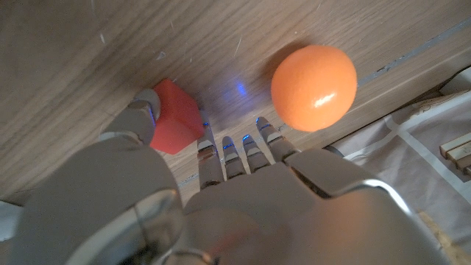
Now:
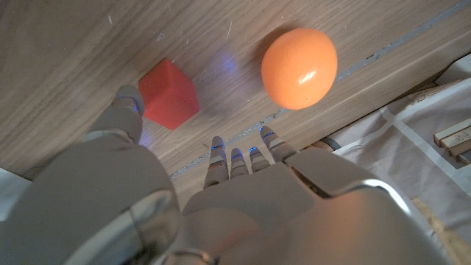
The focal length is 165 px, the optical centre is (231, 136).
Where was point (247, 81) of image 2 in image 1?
[254, 97]
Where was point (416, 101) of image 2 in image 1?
[421, 111]
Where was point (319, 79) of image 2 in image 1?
[336, 103]
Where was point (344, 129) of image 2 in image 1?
[347, 137]
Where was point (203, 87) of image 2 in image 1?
[206, 105]
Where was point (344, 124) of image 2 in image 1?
[348, 132]
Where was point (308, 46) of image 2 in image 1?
[327, 67]
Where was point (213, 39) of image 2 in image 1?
[219, 56]
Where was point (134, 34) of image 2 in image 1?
[131, 54]
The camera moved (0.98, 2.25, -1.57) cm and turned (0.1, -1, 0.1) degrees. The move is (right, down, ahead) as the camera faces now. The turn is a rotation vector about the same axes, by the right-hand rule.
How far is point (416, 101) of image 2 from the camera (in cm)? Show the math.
Match in image 1: (421, 111)
Lens distortion: small
Corrected for the turn = (421, 111) rotated by (-0.1, 1, -0.1) degrees = (428, 110)
Shift in x = 428 - 416 = 12 px
Pixels from centre = 428 - 231 = 197 px
Depth = (focal length × move right - pixels from centre × move ahead) / shift = (165 × 0.98 - 197 × (-1.57)) / 12 = (161.7 - (-309.29)) / 12 = 470.99 / 12 = 39.2 cm
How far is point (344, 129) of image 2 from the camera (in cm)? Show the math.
Match in image 1: (347, 137)
Lens distortion: small
Corrected for the turn = (347, 137) rotated by (-0.1, 1, -0.1) degrees = (351, 137)
Shift in y = 137 - 129 = 8 px, too small to triangulate
Estimated depth ≈ 46.9 cm
